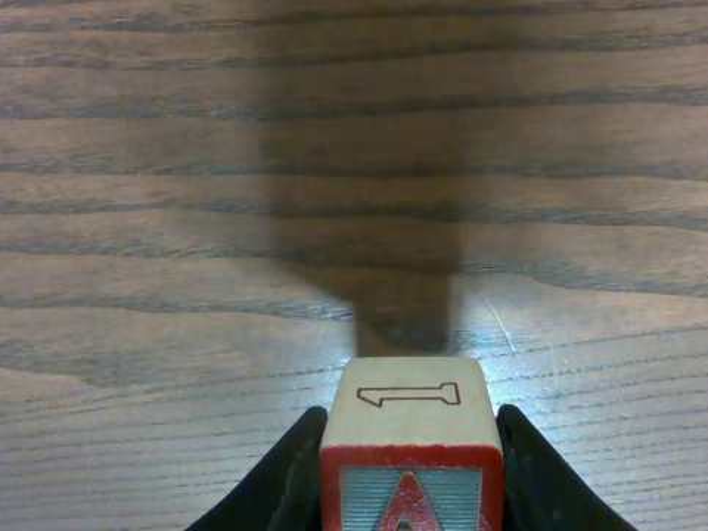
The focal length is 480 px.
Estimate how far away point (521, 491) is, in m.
0.068
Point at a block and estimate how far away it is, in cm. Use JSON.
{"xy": [410, 443], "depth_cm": 7.5}
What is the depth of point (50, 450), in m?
0.133
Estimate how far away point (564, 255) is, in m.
0.122
